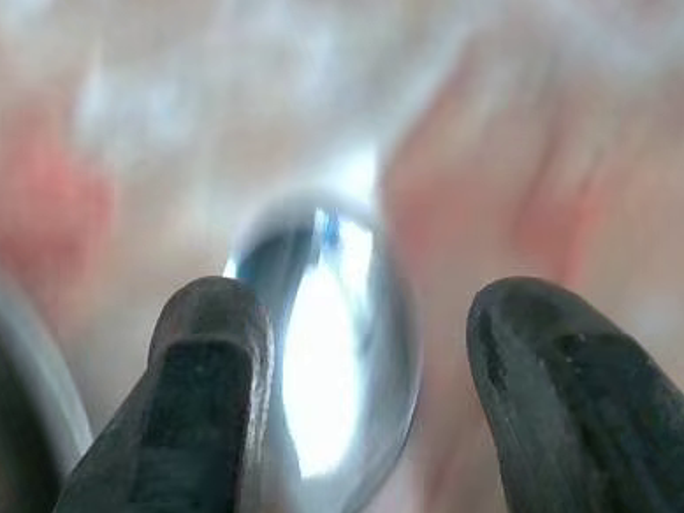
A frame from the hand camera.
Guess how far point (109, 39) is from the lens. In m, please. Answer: 0.211
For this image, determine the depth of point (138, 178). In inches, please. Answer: 7.1
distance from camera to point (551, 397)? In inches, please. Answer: 2.8
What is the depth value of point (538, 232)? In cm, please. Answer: 16.2
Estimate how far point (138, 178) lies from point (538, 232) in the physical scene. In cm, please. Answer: 10.0
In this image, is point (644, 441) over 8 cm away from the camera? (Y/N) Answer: N
